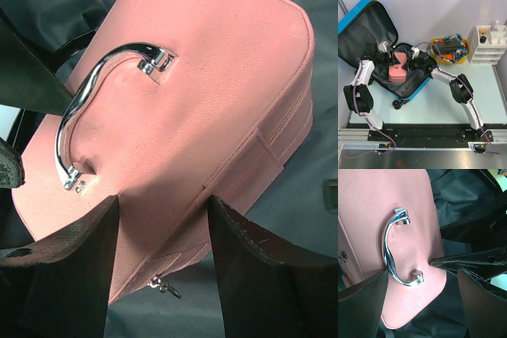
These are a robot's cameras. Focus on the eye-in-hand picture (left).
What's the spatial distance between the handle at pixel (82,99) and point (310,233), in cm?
20 cm

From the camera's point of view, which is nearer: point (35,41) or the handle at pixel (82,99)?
the handle at pixel (82,99)

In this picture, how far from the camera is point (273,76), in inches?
5 in

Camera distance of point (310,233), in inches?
9 in

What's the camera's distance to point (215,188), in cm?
14 cm

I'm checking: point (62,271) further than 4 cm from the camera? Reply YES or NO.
YES

